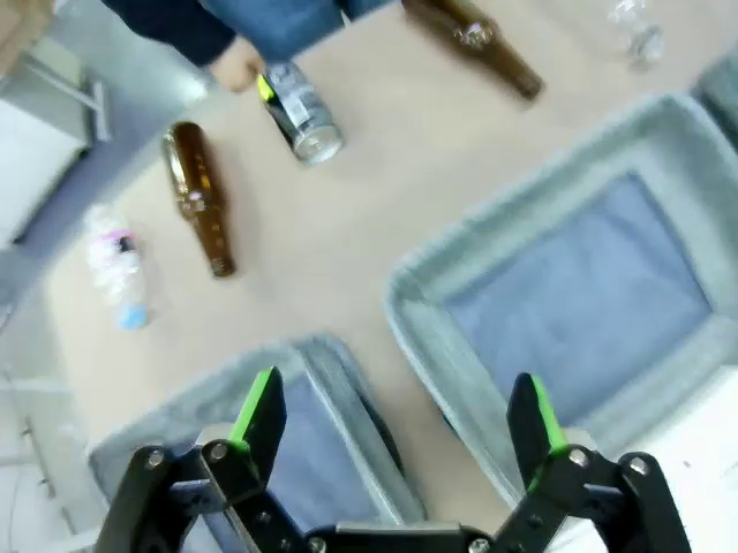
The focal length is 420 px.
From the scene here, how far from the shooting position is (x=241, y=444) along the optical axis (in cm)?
10.3

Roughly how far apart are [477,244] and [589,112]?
188 millimetres

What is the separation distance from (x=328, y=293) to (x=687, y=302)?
0.338 meters

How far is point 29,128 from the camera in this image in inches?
54.50

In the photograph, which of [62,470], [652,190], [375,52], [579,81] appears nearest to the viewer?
[652,190]

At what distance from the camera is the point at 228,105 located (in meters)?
0.462

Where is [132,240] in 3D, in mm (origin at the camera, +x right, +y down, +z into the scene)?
(-290, -52, 455)

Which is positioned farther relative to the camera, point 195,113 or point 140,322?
point 195,113

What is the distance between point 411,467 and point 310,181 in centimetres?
29.4

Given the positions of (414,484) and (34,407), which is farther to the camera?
(34,407)

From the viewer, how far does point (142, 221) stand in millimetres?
476

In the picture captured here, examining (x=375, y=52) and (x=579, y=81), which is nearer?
(x=579, y=81)

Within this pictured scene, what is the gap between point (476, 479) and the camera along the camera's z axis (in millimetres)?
336

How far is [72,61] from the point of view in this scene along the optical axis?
1767 millimetres

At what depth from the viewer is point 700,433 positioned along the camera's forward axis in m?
0.225

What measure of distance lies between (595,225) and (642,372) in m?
0.137

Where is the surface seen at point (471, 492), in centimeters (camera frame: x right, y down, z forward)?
(9.2, 18.9, 33.6)

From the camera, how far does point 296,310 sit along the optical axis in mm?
402

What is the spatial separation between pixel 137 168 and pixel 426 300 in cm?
180.7

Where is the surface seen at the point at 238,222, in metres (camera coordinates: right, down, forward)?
(-0.141, -0.064, 0.433)

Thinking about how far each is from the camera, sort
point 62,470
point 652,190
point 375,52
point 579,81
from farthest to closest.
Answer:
point 62,470 > point 375,52 > point 579,81 > point 652,190

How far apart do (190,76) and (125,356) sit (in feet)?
5.496

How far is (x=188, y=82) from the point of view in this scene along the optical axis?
5.438 ft
